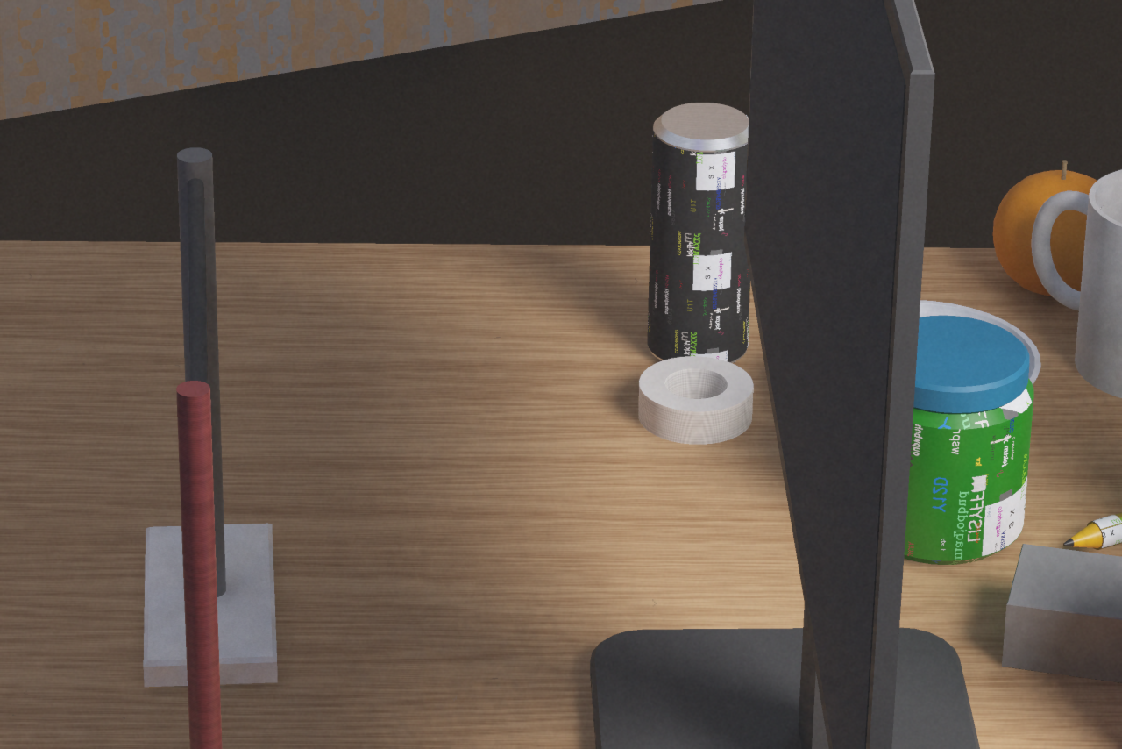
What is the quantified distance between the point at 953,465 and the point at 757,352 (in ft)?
0.790

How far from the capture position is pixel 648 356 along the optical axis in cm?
209.8

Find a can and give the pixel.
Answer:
(699, 234)

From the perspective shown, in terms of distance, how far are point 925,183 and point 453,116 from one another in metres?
3.075

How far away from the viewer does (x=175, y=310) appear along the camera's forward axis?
2.137m

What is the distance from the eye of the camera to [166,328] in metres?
2.119

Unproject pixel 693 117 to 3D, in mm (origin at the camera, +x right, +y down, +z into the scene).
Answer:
(68, -132, 2043)

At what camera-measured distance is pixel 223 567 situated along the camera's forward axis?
1851 mm

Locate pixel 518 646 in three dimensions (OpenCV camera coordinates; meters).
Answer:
(-0.020, 0.126, 1.849)

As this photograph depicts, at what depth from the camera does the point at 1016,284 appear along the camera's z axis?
217.6 cm

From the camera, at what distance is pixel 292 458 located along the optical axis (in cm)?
200.0

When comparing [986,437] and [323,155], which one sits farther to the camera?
[323,155]

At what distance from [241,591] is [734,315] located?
34.6 cm

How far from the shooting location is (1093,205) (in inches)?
80.48

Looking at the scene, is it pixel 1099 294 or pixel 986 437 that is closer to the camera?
pixel 986 437

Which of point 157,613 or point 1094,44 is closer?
point 157,613

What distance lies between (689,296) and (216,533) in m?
0.335

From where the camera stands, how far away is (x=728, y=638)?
1.839m
